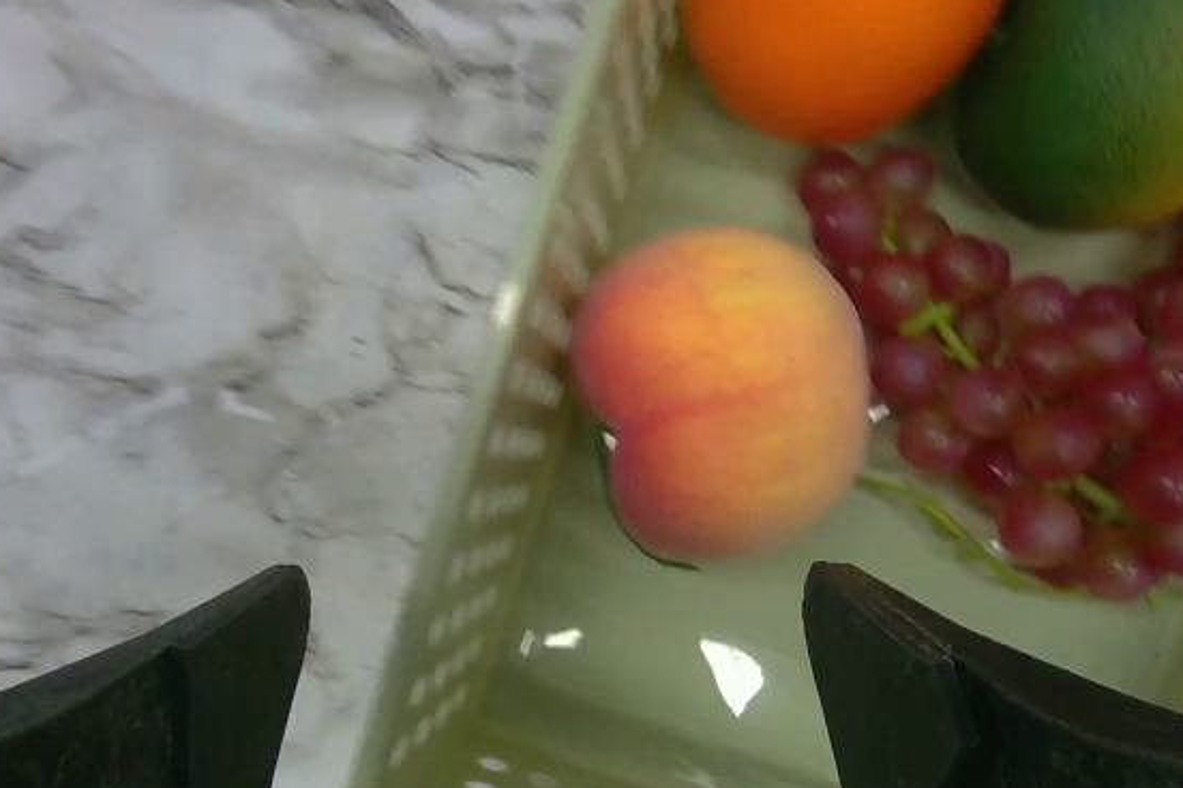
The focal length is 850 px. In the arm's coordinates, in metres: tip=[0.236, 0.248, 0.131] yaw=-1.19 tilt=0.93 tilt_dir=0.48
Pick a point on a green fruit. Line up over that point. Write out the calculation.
Green fruit: pixel (1119, 88)
Spot straight below the gripper: (607, 553)
Error right in the picture: about 0.114 m
Error up in the picture: about 0.100 m
Picture right, in the arm's axes = (cos(yaw), sin(yaw)) = (cos(-1.19), sin(-1.19)) = (0.372, -0.928)
Picture up, in the arm's axes = (-sin(yaw), cos(yaw)) = (0.928, 0.372)
Move = error right * picture right + error up * picture up = 0.114 * (0.372, -0.928) + 0.100 * (0.928, 0.372) = (0.135, -0.069) m
Goal = tip + move = (0.236, 0.248) + (0.135, -0.069) = (0.371, 0.179) m
Length of the move = sqrt(0.135^2 + (-0.069)^2) = 0.152 m
Lined up before the move (within 0.02 m)? 0.152 >= 0.02, so no
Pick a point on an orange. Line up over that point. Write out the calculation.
Orange: pixel (819, 50)
Spot straight below the gripper: (607, 553)
Error right in the picture: about 0.053 m
Error up in the picture: about 0.113 m
Picture right, in the arm's axes = (cos(yaw), sin(yaw)) = (cos(-1.19), sin(-1.19)) = (0.372, -0.928)
Picture up, in the arm's axes = (-sin(yaw), cos(yaw)) = (0.928, 0.372)
Move = error right * picture right + error up * picture up = 0.053 * (0.372, -0.928) + 0.113 * (0.928, 0.372) = (0.125, -0.007) m
Goal = tip + move = (0.236, 0.248) + (0.125, -0.007) = (0.361, 0.241) m
Length of the move = sqrt(0.125^2 + (-0.007)^2) = 0.125 m
Lined up before the move (within 0.02 m)? 0.125 >= 0.02, so no
